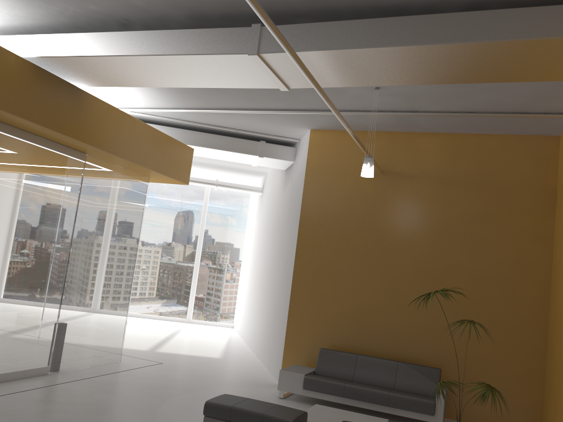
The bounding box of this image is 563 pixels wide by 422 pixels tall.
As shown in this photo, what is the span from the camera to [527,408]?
8.15 meters

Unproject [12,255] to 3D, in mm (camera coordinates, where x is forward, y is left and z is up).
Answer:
(7154, 3524, -585)

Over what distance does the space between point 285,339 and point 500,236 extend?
12.8ft

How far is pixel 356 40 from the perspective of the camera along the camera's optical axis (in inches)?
204

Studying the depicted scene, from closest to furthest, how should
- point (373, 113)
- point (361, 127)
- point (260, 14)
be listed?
point (260, 14), point (373, 113), point (361, 127)

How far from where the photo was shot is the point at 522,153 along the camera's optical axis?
28.5ft

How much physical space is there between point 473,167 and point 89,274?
6.35 m

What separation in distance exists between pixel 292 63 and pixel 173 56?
4.32ft

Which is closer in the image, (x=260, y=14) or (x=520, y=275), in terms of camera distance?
(x=260, y=14)

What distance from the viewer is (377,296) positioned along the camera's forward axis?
910 centimetres

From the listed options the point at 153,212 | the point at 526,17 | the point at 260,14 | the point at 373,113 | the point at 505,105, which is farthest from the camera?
the point at 153,212

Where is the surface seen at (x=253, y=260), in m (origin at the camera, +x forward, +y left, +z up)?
(14.92, 0.75, -1.34)

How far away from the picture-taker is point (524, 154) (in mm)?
8674

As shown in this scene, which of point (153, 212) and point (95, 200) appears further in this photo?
point (153, 212)

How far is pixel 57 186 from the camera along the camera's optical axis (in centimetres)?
780

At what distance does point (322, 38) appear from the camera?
17.4 ft

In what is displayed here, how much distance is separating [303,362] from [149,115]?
5.30 meters

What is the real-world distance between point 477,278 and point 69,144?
6.43 metres

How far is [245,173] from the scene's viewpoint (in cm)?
1535

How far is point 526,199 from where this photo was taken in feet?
28.1

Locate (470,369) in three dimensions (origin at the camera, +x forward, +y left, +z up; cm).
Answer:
(848, -288, -242)

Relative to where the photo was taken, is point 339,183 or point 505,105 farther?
point 339,183

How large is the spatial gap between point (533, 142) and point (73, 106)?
687cm
